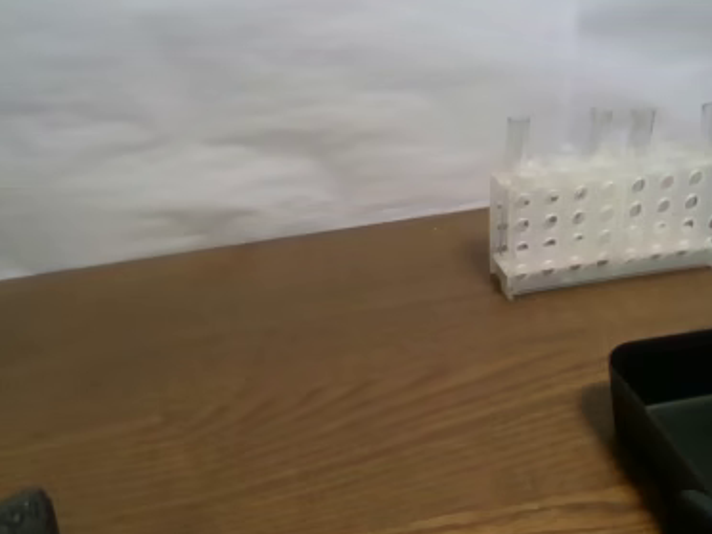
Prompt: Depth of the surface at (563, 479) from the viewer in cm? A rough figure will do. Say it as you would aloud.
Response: thirty-two centimetres

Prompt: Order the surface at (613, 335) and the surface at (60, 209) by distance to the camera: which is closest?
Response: the surface at (613, 335)

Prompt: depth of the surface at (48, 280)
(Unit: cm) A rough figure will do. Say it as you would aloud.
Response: sixty-two centimetres

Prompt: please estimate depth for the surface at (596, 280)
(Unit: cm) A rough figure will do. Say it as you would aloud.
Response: forty-nine centimetres

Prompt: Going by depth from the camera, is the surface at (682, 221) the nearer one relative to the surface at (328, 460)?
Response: no

